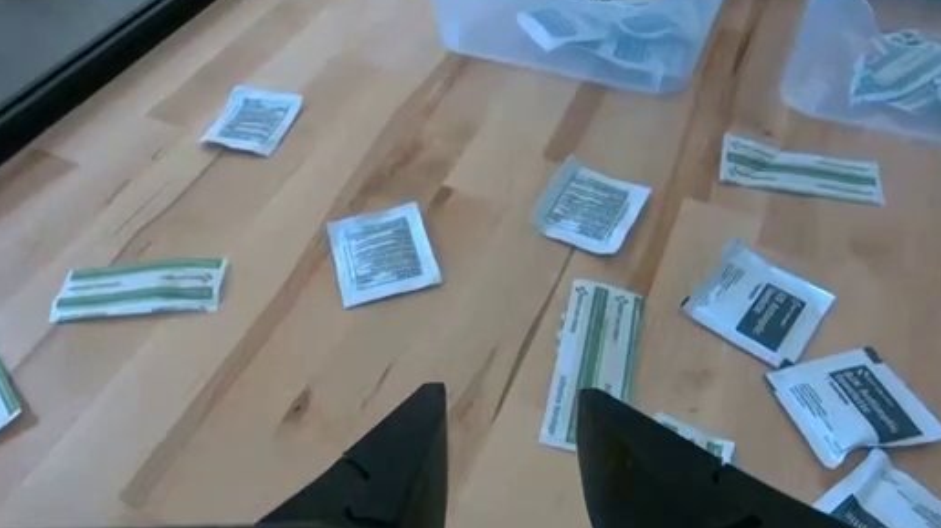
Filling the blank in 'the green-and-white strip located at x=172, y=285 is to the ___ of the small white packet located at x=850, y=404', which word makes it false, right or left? right
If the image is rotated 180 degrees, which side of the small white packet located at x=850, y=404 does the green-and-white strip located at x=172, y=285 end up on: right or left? right
